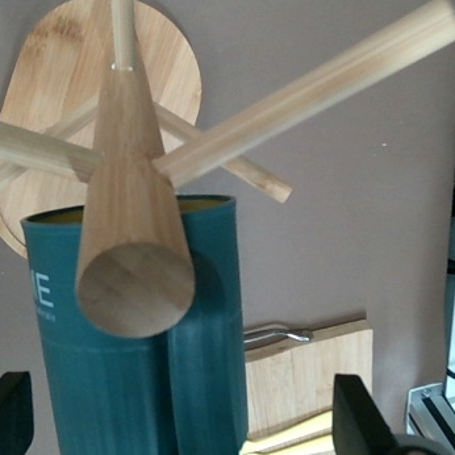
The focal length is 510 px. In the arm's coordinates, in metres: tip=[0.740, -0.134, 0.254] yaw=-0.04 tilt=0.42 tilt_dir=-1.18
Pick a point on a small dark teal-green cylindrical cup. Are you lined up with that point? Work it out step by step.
Small dark teal-green cylindrical cup: at (150, 412)
Going straight down, the gripper lands at: (182, 403)
Offset right in the image ≈ -0.010 m
Offset up in the image ≈ 0.003 m
Image right, in the arm's axes = (cos(yaw), sin(yaw)) = (cos(-0.04), sin(-0.04)) = (0.999, -0.040)
Image up, in the arm's axes = (-sin(yaw), cos(yaw)) = (0.040, 0.999)
Move = offset right * image right + offset up * image up = -0.010 * (0.999, -0.040) + 0.003 * (0.040, 0.999) = (-0.010, 0.003) m
Target = tip + move = (0.740, -0.134) + (-0.010, 0.003) = (0.730, -0.131) m
Length of the move = sqrt((-0.010)^2 + 0.003^2) = 0.010 m
Lined up (within 0.02 m)? 0.010 < 0.02, so yes
